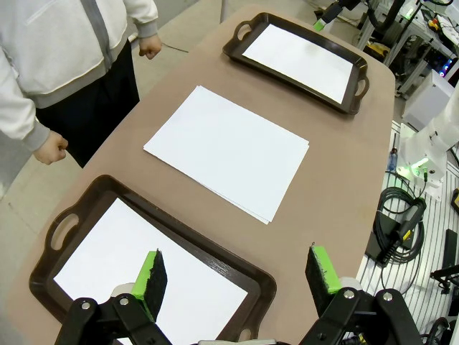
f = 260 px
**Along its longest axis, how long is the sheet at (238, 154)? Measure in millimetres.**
About 293 millimetres, I think.

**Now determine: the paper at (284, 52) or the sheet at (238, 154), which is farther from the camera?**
I'd go with the paper.

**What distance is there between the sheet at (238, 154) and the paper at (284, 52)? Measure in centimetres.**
Estimated: 37.5 centimetres.

